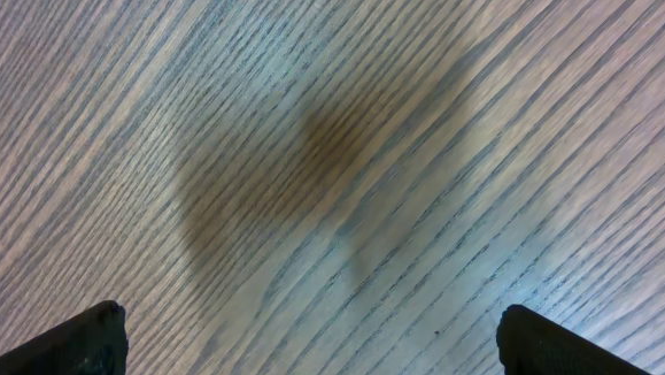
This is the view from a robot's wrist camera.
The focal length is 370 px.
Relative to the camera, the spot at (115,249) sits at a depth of 160mm.
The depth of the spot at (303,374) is 173mm.
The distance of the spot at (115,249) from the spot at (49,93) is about 69mm.
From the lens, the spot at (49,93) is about 145mm away.
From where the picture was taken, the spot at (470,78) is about 143mm away.
